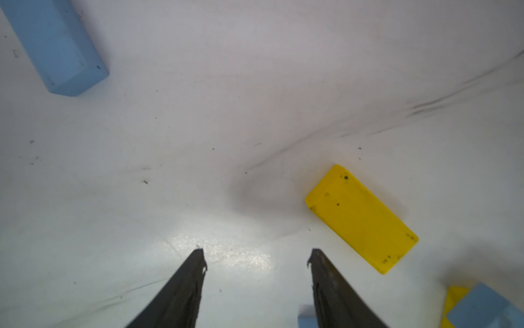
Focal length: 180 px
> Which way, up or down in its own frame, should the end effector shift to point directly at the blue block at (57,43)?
up
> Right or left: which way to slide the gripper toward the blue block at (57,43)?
left
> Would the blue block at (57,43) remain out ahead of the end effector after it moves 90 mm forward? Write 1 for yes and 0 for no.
0
